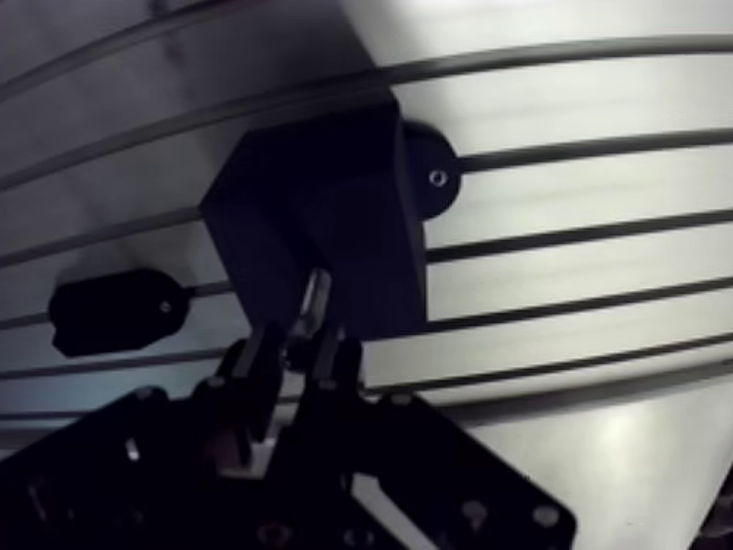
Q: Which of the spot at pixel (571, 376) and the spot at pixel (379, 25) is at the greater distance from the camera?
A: the spot at pixel (571, 376)
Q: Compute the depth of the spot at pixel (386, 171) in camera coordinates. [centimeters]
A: ~19.0cm
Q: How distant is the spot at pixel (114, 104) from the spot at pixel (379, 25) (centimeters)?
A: ~13.4cm
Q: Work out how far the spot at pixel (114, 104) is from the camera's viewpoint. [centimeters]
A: ~24.8cm
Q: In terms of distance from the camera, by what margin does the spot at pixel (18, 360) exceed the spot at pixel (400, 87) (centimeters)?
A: ~13.1cm
